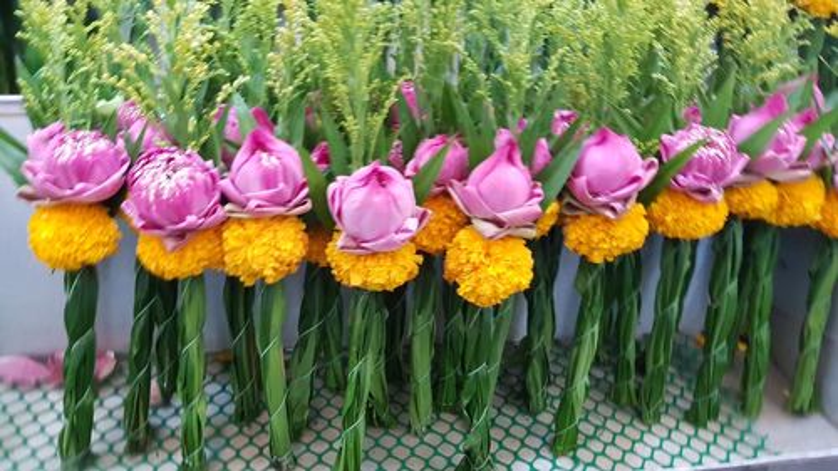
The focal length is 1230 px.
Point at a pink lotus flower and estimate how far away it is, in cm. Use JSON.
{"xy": [500, 193], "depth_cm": 73.2}
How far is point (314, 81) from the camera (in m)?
0.790
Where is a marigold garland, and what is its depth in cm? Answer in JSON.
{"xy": [374, 267], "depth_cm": 73.0}
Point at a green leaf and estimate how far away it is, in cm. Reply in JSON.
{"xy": [317, 190], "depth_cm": 73.9}
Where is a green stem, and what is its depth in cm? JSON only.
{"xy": [718, 324], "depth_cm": 88.4}
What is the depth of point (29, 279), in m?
0.899
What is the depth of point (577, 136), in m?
0.778
